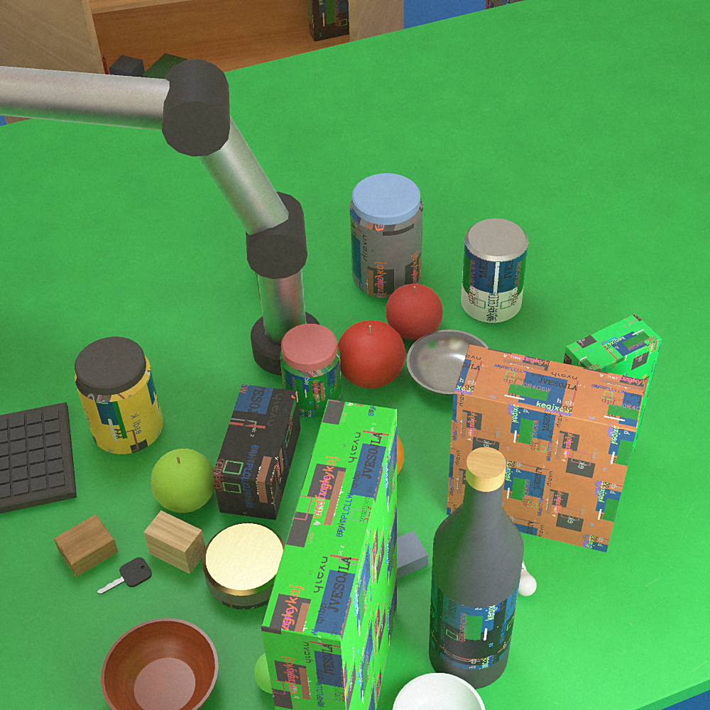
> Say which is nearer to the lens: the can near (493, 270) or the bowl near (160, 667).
the bowl
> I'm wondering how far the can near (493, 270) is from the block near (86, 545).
around 0.545 m
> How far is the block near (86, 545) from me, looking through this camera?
around 1.159 m
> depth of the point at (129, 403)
around 1.207 m
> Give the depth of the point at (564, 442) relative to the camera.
around 1.060 m
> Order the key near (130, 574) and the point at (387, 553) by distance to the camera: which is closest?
the point at (387, 553)
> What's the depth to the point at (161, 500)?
around 1.183 m
